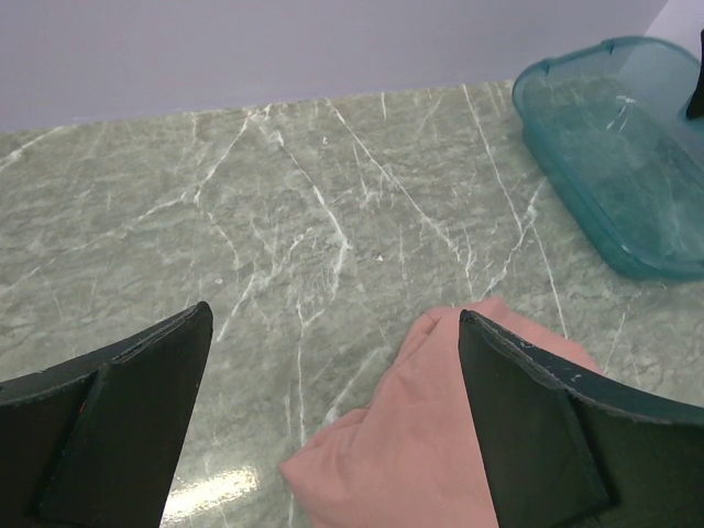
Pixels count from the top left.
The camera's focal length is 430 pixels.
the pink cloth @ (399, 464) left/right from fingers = Right by 4.4 centimetres
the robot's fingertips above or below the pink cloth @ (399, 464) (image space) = Above
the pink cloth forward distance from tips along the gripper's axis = 1.4 centimetres
